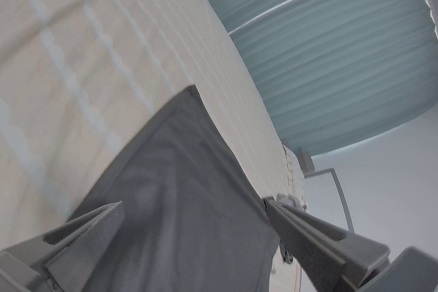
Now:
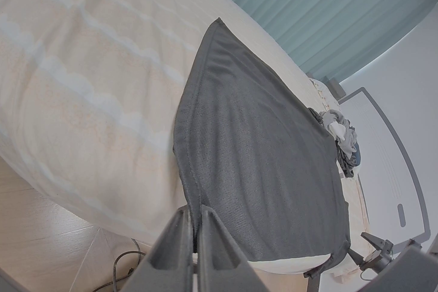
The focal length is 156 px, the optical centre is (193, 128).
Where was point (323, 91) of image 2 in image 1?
[293, 164]
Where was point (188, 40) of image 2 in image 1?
[118, 128]
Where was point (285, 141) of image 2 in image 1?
[202, 264]
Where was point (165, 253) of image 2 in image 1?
on the gripper
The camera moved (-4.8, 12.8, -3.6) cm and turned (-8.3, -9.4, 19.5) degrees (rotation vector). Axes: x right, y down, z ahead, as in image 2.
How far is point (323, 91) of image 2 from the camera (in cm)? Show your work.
Same point in image 1: (293, 164)
Lens distortion: too large to triangulate
Depth ≈ 107.3 cm
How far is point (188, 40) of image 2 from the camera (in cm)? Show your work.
Same point in image 1: (118, 128)
Lens distortion: too large to triangulate
Depth ≈ 21.0 cm
